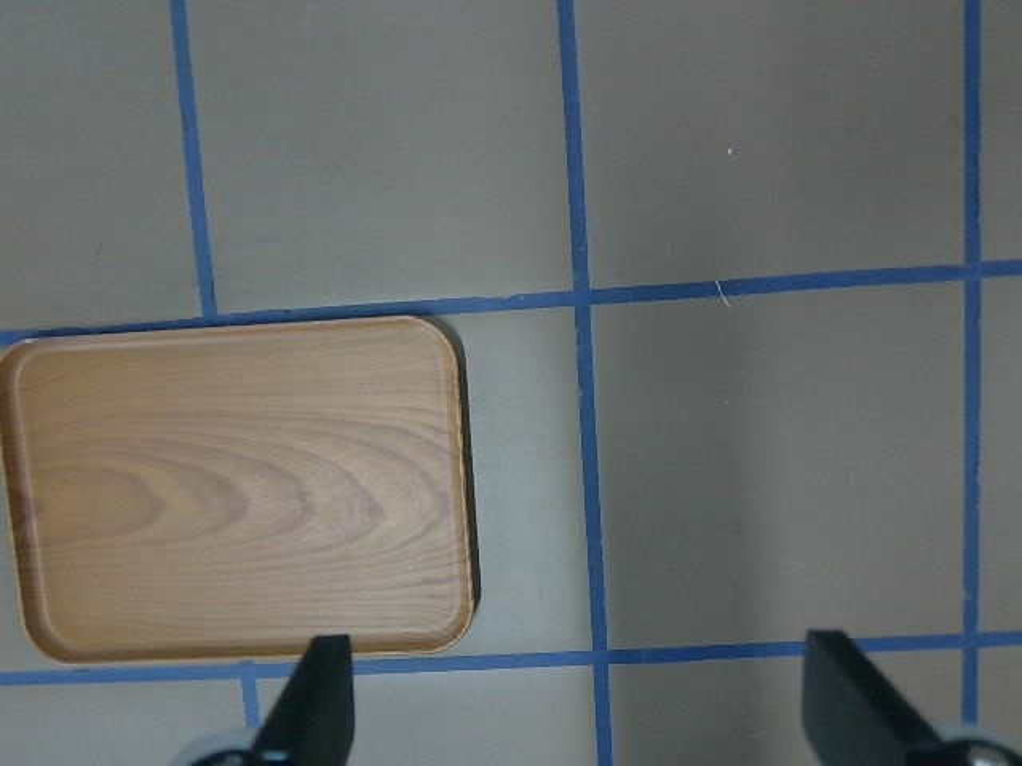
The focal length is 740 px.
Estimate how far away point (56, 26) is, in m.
0.472
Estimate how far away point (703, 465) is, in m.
0.483
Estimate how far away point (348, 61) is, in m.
0.467
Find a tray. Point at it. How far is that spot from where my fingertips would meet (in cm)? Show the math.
Where the fingertips would meet: at (572, 651), depth ≈ 16.0 cm
Tray: at (229, 490), depth ≈ 49.9 cm
Forward = object depth - fingertip depth = 49.9 - 16.0 = 33.9 cm
Right of the fingertips ≈ -20.5 cm
Down from the fingertips ≈ 1.3 cm
Total distance = sqrt(forward^2 + right^2 + down^2) = sqrt(33.9^2 + (-20.5)^2 + 1.3^2) = 39.6 cm
